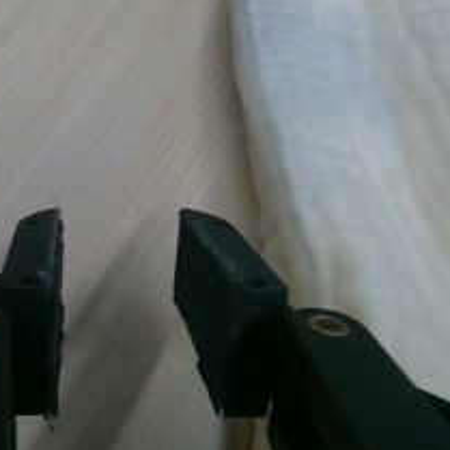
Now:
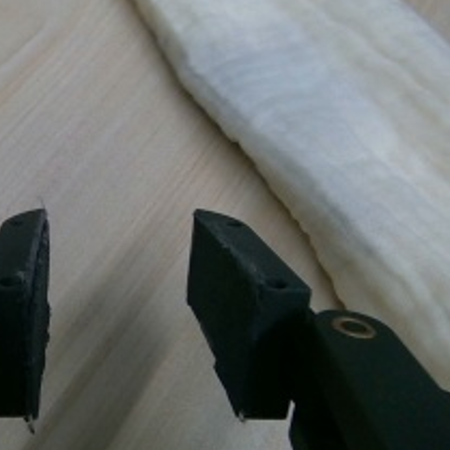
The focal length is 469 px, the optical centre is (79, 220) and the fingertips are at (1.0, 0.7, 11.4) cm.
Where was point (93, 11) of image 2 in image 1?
out of view
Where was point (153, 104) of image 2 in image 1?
[110, 91]
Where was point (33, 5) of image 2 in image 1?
out of view
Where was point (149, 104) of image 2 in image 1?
[105, 91]
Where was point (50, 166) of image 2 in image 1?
[5, 161]
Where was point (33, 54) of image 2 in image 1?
out of view
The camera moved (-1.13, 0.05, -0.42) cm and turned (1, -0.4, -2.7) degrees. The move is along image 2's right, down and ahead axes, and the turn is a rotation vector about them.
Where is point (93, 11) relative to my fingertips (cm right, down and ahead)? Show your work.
In image 1: out of view, so can't triangulate
Depth by eye ≈ 16.7 cm
Right of the camera = (x - centre x) × depth / focal length = (93 - 79) × 16.7 / 469 = 0.5 cm
Down from the camera = (y - centre y) × depth / focal length = (11 - 220) × 16.7 / 469 = -7.4 cm
From the fingertips = (right, down, depth) - fingertips = (0.5, -7.4, 16.7) - (1.0, 0.7, 11.4) = (-0.5, -8.1, 5.3) cm
Between the fingers? no
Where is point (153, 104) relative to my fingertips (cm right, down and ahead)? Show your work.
In image 1: (110, 91)
Lens distortion: small
With the camera's turn undone = (110, 91) rotated by (-1, 0.4, 2.7) degrees = (119, 101)
Shift in x = 119 - 153 = -34 px
Pixels from centre = 119 - 79 = 40 px
Depth = (focal length × move right - pixels from centre × move ahead) / shift = (469 × (-1.13) - 40 × (-0.42)) / (-34) = (-529.97 - (-16.8)) / (-34) = -513.17 / (-34) = 15.1 cm
Right of the camera = (x - centre x) × depth / focal length = (153 - 79) × 15.1 / 469 = 2.4 cm
Down from the camera = (y - centre y) × depth / focal length = (104 - 220) × 15.1 / 469 = -3.7 cm
From the fingertips = (right, down, depth) - fingertips = (2.4, -3.7, 15.1) - (1.0, 0.7, 11.4) = (1.4, -4.4, 3.7) cm
Between the fingers? no
